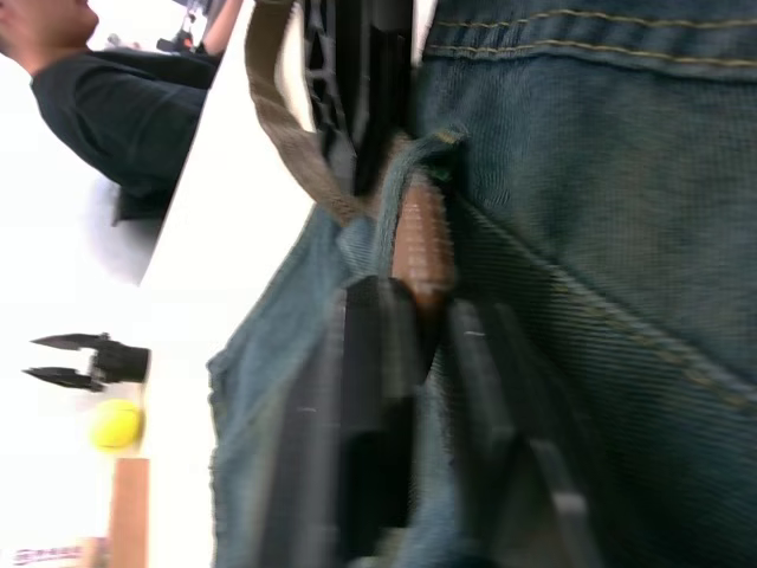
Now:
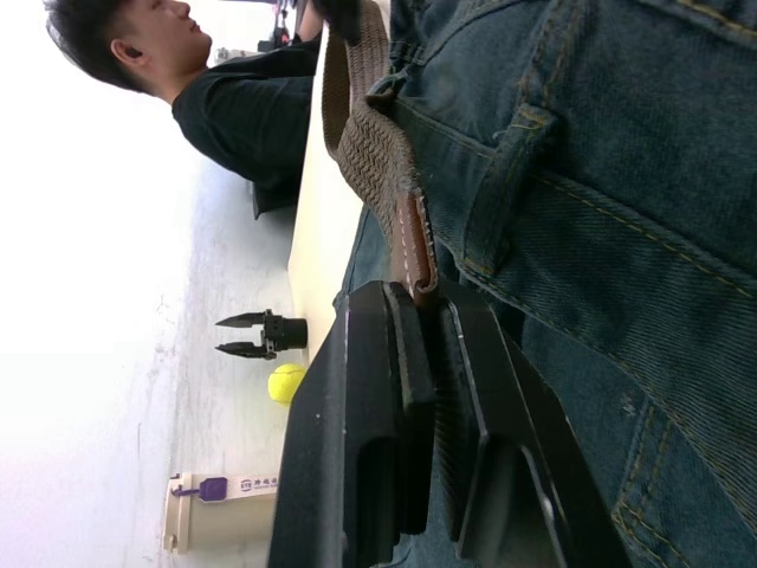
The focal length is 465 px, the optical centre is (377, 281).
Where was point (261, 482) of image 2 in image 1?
[47, 552]
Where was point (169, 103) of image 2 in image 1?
[29, 73]
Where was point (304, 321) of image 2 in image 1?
[147, 352]
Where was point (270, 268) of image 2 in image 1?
[119, 283]
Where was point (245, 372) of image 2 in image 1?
[57, 406]
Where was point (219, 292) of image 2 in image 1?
[46, 303]
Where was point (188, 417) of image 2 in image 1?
out of view
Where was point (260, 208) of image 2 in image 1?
[122, 215]
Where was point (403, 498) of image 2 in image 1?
on the gripper
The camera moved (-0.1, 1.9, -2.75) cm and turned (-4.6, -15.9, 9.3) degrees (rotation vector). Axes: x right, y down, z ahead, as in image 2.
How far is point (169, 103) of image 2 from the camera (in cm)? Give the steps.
Same point in image 1: (29, 73)
Lens distortion: small
With the camera's turn undone = (29, 73) rotated by (4.6, 15.9, -9.3) degrees = (165, 106)
Shift in x = 165 - 169 = -4 px, too small to triangulate
Estimated depth: about 98.5 cm
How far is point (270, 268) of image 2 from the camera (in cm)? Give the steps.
Same point in image 1: (119, 283)
Lens distortion: small
With the camera's turn undone = (119, 283) rotated by (4.6, 15.9, -9.3) degrees = (269, 275)
Shift in y = 275 - 268 = 7 px, too small to triangulate
Estimated depth: about 96.3 cm
